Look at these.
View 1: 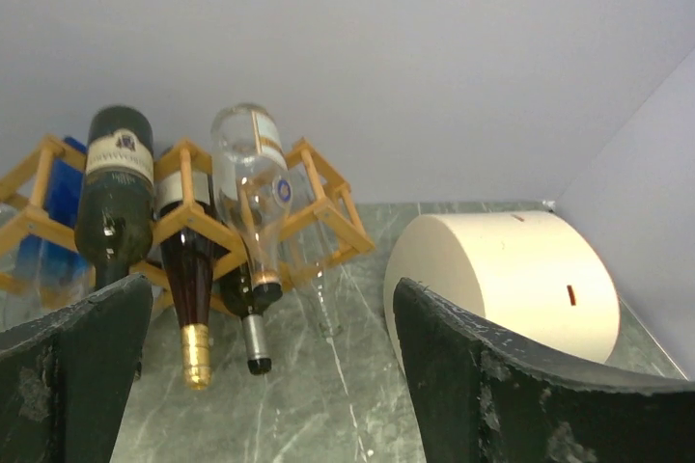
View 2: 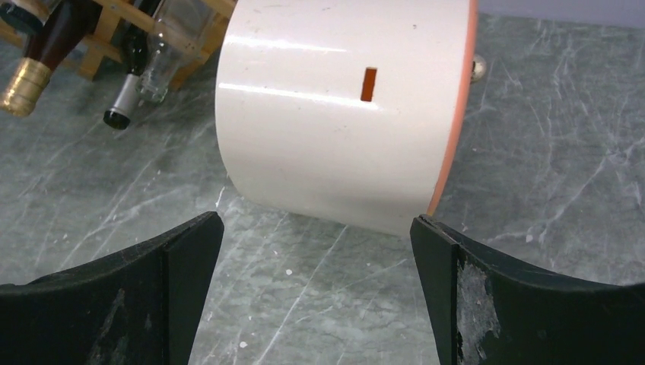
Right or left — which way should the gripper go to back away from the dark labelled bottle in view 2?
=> right
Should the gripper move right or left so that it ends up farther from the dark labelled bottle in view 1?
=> right
